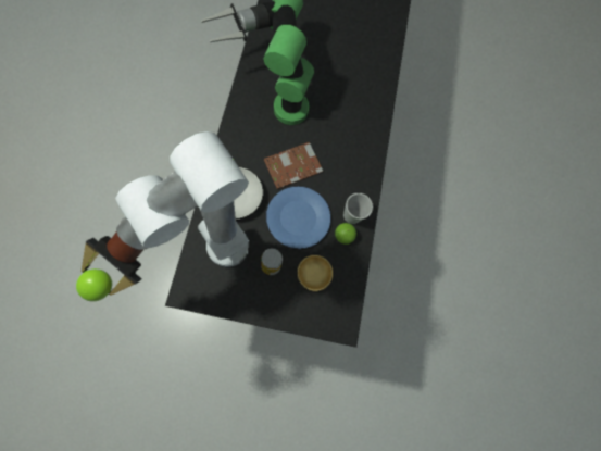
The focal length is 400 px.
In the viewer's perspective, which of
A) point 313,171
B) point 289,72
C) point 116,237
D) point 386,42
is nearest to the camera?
point 116,237

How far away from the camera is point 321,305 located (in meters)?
1.262

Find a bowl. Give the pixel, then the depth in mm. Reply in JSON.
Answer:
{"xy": [315, 273], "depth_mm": 1284}

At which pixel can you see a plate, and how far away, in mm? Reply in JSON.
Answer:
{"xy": [298, 217], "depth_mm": 1328}

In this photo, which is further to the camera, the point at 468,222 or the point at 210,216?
the point at 468,222

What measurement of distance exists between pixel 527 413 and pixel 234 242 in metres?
1.874

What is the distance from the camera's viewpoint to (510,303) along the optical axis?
218.4 centimetres

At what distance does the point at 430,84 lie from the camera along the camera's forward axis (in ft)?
8.264

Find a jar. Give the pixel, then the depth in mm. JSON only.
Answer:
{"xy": [271, 261], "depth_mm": 1158}

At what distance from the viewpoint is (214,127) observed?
230.2 centimetres

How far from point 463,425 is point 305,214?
145.4cm

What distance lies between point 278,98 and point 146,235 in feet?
2.742

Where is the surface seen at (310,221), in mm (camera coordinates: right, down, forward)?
(32, -15, 1329)

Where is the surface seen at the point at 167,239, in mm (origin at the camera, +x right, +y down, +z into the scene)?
(-272, 28, 822)

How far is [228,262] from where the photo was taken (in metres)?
1.237

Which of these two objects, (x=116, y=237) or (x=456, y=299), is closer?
(x=116, y=237)

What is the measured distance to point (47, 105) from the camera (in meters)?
2.244

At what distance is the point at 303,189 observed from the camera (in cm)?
134.6

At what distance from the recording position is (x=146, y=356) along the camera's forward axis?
1949 millimetres

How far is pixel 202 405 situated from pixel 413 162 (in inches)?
67.96

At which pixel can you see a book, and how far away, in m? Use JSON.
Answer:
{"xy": [292, 165], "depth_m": 1.370}
